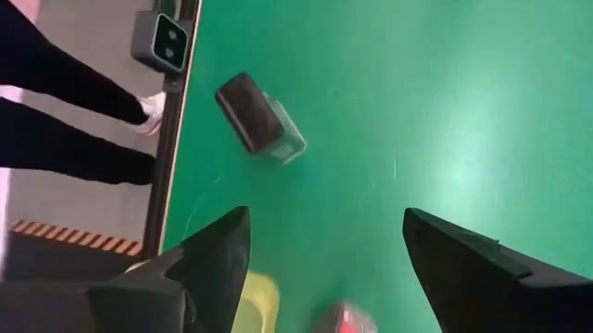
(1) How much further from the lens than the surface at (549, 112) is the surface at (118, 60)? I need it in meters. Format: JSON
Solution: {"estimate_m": 1.130}
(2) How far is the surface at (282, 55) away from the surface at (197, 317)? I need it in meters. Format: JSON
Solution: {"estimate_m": 0.276}
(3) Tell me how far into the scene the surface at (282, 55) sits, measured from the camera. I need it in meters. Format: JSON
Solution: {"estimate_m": 0.299}
